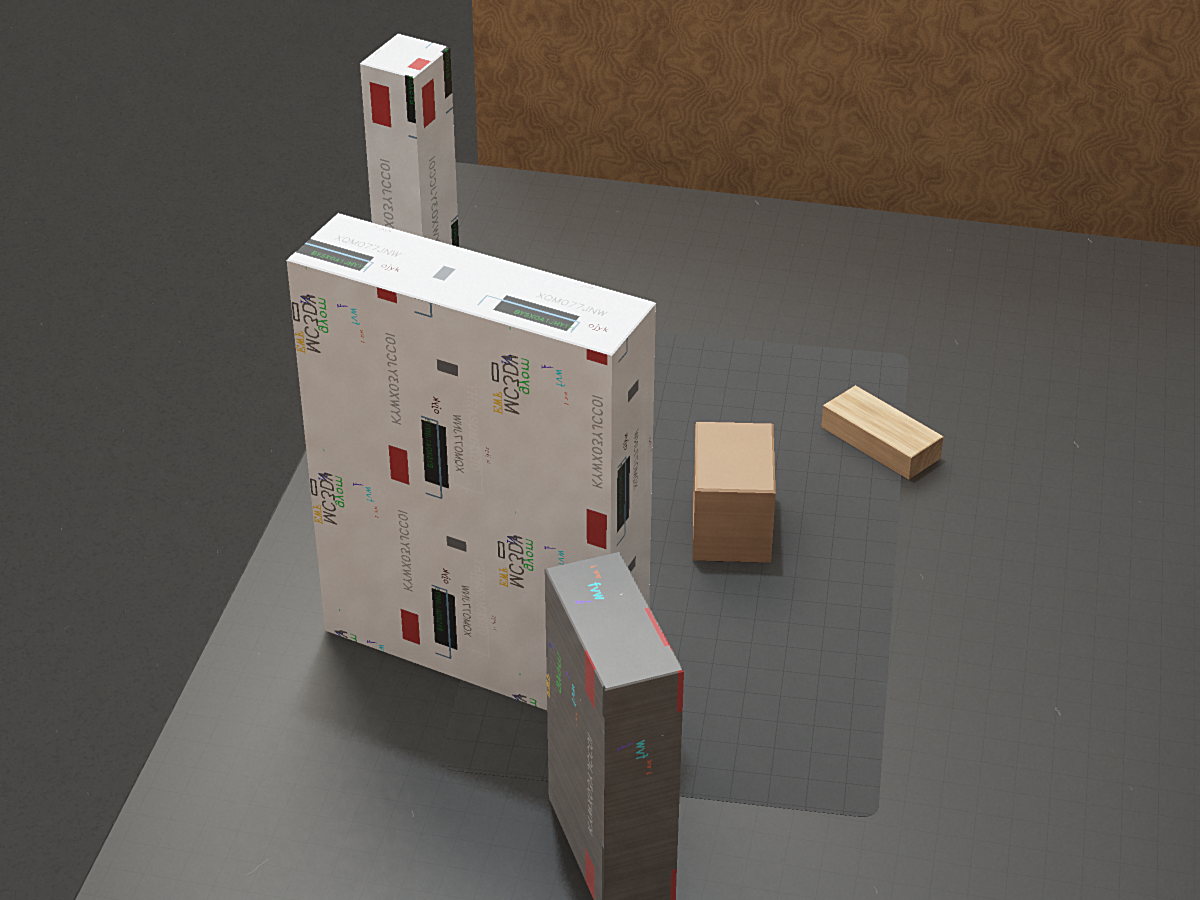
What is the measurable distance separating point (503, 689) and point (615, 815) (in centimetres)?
19.1

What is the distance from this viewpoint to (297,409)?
2.473 m

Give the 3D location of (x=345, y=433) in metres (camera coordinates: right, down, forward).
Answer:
(-0.139, -0.009, 1.191)

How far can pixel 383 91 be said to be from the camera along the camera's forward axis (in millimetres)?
1430

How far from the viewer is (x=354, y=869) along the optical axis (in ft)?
3.794

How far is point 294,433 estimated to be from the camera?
2.439 m

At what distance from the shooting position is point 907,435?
1.419 metres

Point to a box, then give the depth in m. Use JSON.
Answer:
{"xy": [411, 138], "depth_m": 1.441}

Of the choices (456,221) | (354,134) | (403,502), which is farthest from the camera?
(354,134)

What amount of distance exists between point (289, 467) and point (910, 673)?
1.239 metres

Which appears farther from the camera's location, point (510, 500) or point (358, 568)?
point (358, 568)

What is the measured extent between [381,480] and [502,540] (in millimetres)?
77

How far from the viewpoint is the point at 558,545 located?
3.822ft

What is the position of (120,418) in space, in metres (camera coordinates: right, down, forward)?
(-0.542, -0.036, 2.459)

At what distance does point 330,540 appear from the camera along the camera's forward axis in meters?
1.249

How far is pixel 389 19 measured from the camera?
3.217 metres

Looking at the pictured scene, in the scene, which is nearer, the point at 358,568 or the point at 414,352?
the point at 414,352

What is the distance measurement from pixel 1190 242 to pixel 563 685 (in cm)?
86.8
